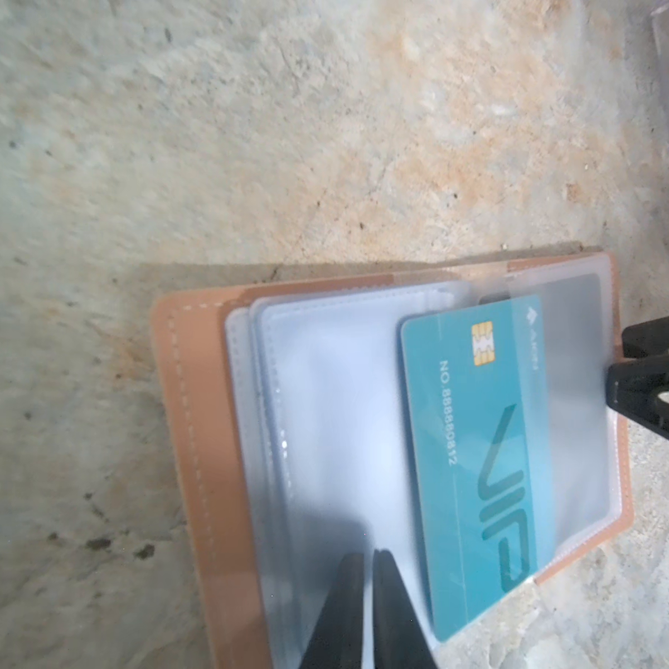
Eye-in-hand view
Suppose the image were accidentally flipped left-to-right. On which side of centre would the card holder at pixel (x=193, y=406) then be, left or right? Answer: right
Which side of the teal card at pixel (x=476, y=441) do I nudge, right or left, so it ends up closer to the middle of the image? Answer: right
